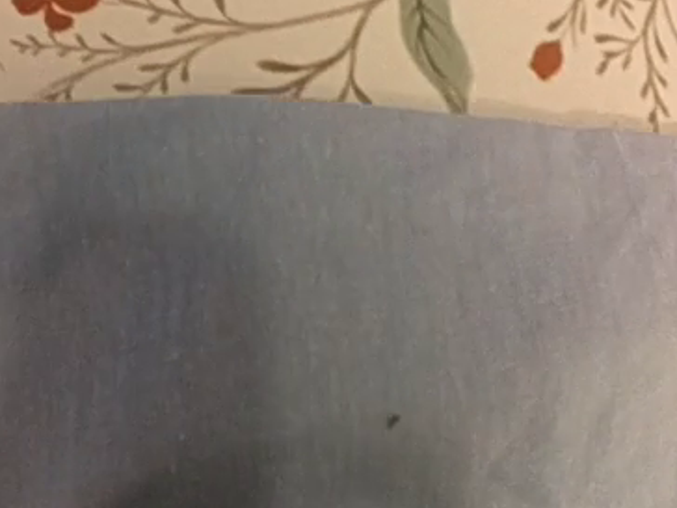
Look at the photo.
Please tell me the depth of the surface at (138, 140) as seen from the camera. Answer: approximately 9.9cm
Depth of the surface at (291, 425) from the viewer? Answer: approximately 9.6cm
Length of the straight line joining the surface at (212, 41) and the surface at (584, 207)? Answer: approximately 7.7cm
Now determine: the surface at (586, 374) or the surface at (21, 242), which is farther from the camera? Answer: the surface at (586, 374)
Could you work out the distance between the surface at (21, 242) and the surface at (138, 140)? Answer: approximately 2.5cm
